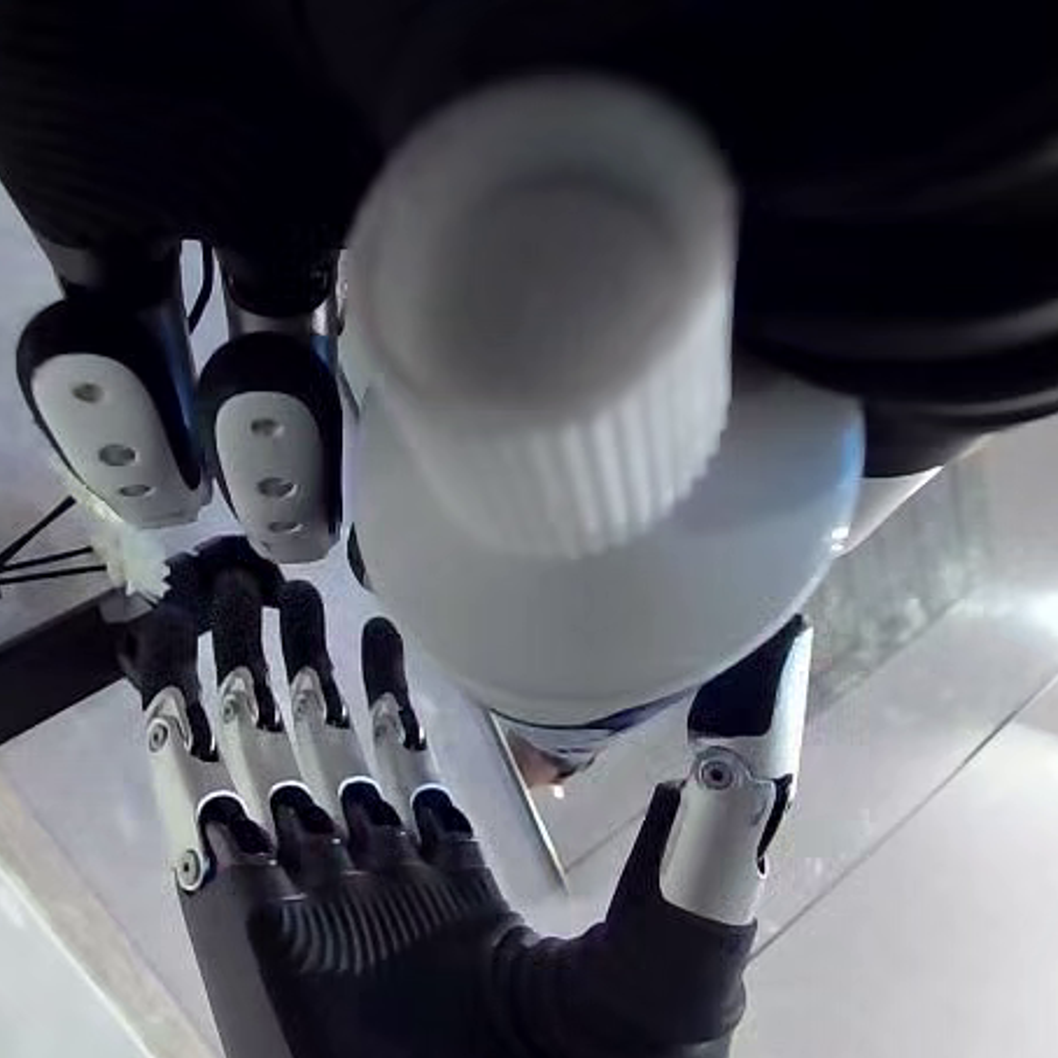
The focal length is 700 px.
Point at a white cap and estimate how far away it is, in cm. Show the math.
Location: (539, 325)
Edge pixels: (529, 555), (546, 80)
Apparent span = sqrt((546 - 529)**2 + (555 - 80)**2) = 475 px
True span ~ 3.6 cm
Depth = focal length * true span / apparent span = 700 * 3.6 / 475 = 5.3 cm
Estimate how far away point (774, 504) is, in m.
0.06
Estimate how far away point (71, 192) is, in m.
0.06
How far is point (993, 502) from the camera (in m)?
0.80
